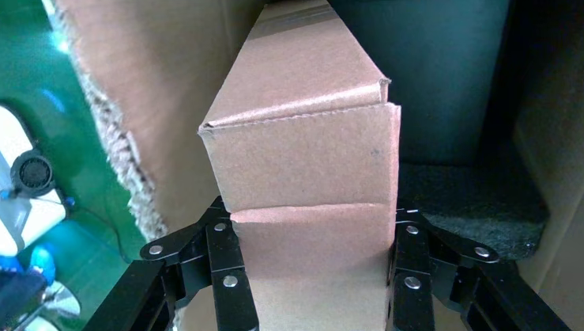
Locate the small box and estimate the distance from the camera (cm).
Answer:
(310, 175), 11.5 cm

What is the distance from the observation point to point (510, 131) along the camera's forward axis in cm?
42.3

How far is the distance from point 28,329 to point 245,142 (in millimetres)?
2858

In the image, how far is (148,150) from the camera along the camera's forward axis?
0.217 meters

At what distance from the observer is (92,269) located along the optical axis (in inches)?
80.18

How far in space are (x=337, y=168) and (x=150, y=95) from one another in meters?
0.155

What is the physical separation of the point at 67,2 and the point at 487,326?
0.705ft

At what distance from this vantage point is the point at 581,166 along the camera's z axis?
261 millimetres

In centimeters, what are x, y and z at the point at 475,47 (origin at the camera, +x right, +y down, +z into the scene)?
(16.8, -10.8, 31.9)

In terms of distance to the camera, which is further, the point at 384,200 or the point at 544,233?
the point at 544,233

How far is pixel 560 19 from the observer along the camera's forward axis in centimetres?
32.5

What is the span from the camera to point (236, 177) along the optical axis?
11.7 centimetres

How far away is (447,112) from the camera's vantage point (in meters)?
0.355

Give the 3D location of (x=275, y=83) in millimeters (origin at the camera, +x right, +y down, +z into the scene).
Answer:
(-6, -30, 126)

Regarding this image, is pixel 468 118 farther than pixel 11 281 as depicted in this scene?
No

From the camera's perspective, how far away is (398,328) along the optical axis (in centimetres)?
8.4

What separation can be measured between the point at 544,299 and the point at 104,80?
14.59 inches

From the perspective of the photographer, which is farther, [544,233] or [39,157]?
[39,157]
